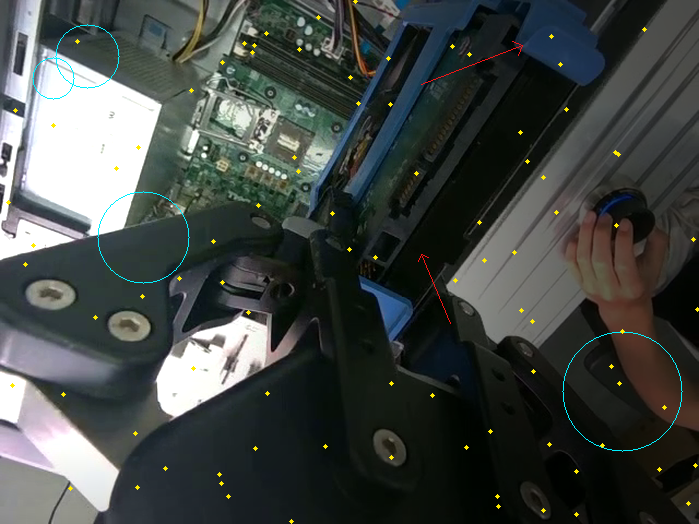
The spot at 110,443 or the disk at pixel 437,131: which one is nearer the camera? The spot at 110,443 sits closer.
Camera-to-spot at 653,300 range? Its depth is about 34.7 in.
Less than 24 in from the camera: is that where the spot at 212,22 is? Yep.
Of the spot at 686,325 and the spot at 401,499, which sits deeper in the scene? I'd go with the spot at 686,325.
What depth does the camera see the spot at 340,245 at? Roughly 4.5 in from the viewpoint.
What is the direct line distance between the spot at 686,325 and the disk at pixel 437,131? About 37.6 in, straight-line.
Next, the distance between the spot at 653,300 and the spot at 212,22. Somewhere around 37.3 in.
